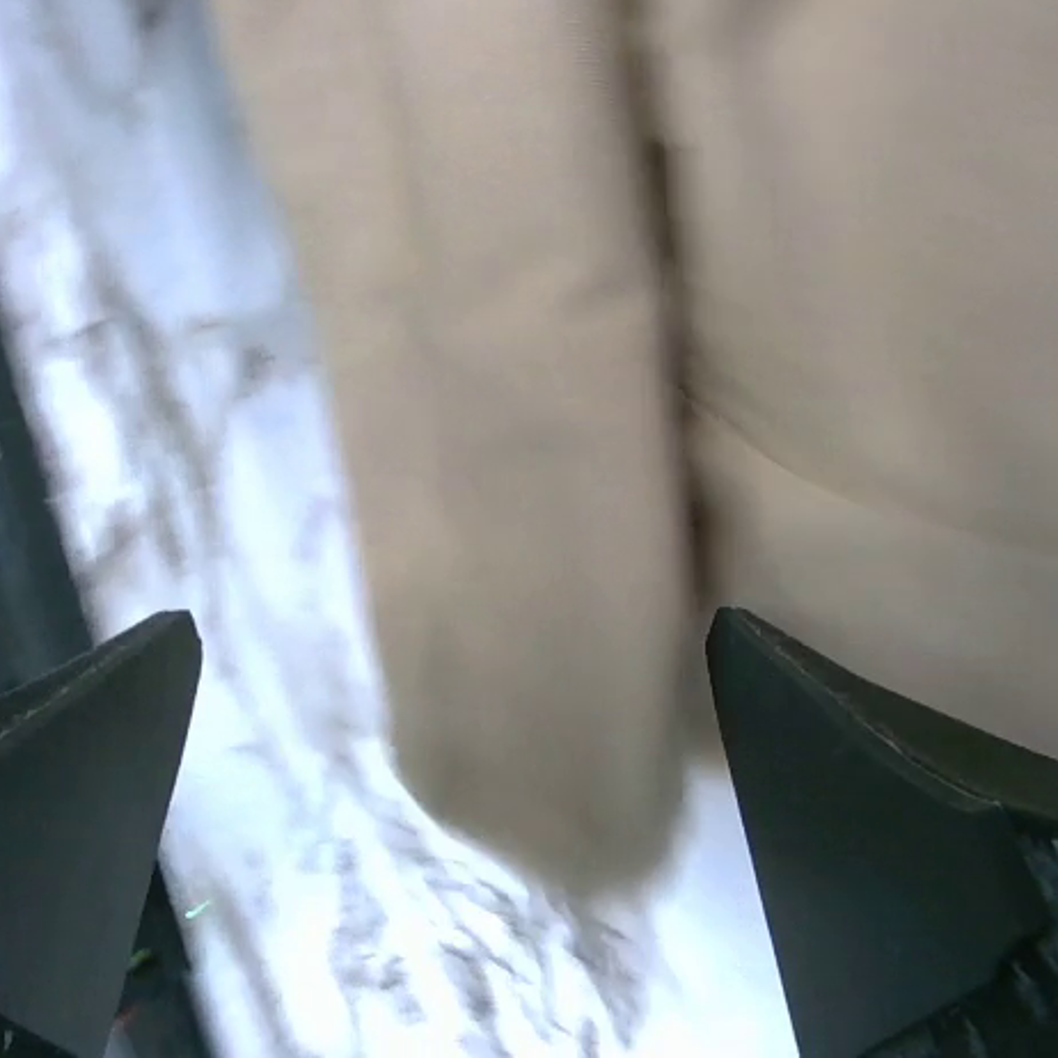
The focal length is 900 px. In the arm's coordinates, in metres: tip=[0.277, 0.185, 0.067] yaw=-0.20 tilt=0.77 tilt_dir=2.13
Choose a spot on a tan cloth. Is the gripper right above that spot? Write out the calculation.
Tan cloth: pixel (942, 163)
Going straight down, the gripper lands at: (568, 553)
Error right in the picture ≈ 0.058 m
Error up in the picture ≈ 0.072 m
Picture right, in the arm's axes = (cos(yaw), sin(yaw)) = (cos(-0.20), sin(-0.20)) = (0.980, -0.199)
Picture up, in the arm's axes = (-sin(yaw), cos(yaw)) = (0.199, 0.980)
Move = error right × picture right + error up × picture up = 0.058 × (0.980, -0.199) + 0.072 × (0.199, 0.980) = (0.071, 0.059) m
Goal = tip + move = (0.277, 0.185) + (0.071, 0.059) = (0.348, 0.244) m
Length of the move = √(0.071² + 0.059²) = 0.092 m
Lined up (within 0.02 m)? 0.092 ≥ 0.02, so no
